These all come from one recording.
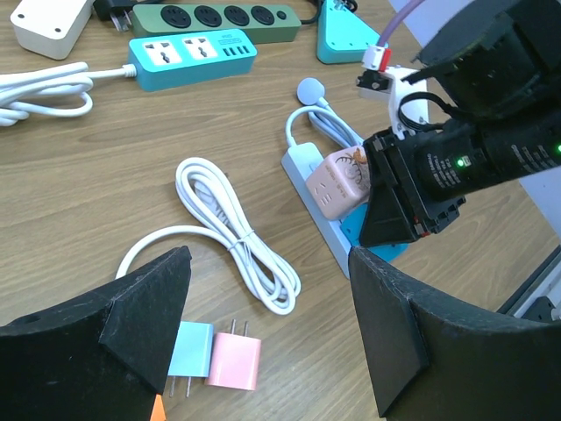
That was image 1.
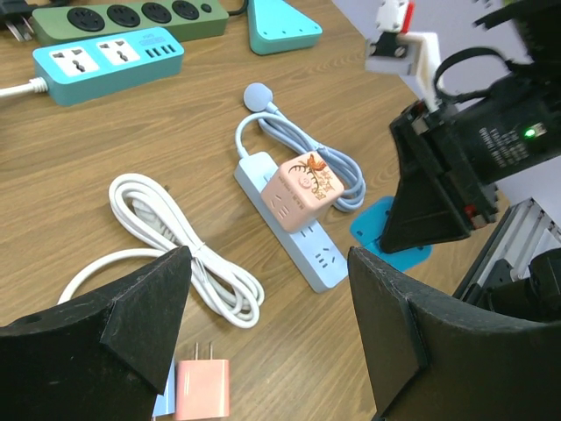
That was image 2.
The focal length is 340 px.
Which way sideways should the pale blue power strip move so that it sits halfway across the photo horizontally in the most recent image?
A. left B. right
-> B.
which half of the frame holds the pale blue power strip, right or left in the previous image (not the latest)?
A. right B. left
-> B.
